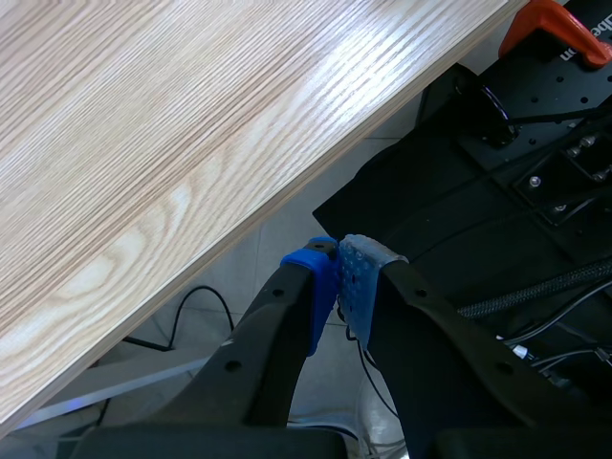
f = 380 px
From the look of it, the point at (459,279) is 35 cm from the camera.
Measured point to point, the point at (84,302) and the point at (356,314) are 14 cm apart.
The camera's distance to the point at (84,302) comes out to 18 cm.
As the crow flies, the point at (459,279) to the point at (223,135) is 27 cm.
